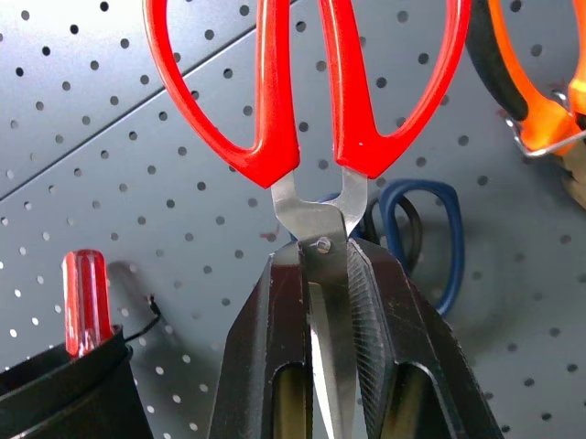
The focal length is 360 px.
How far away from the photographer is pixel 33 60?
0.251m

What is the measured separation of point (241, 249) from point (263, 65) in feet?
0.542

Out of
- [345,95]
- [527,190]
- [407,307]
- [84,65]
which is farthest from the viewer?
[84,65]

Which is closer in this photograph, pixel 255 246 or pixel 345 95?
pixel 345 95

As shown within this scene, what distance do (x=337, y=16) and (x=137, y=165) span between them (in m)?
0.198

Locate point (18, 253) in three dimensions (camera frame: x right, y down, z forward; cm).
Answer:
(-21.3, 2.5, 28.0)

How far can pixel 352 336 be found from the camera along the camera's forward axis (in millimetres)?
100

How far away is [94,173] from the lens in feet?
0.837

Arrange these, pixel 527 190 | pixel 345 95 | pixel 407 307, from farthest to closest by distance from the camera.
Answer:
pixel 527 190 → pixel 345 95 → pixel 407 307

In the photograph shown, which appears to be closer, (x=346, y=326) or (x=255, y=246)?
(x=346, y=326)

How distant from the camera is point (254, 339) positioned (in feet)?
0.214

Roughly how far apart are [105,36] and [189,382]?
0.826ft

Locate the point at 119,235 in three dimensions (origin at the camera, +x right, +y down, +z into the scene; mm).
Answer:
(-123, 10, 258)

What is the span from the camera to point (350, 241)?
0.316 feet

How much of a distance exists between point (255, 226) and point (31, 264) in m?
0.188

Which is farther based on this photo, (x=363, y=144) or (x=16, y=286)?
(x=16, y=286)

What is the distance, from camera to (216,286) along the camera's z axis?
0.249 m

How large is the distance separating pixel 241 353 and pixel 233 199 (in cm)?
18.0

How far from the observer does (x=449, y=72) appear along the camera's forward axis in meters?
0.094

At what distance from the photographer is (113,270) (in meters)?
0.263

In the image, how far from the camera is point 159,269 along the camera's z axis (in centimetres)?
25.5

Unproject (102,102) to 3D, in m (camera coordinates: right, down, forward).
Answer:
(-0.130, -0.083, 0.247)

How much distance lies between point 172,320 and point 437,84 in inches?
9.15
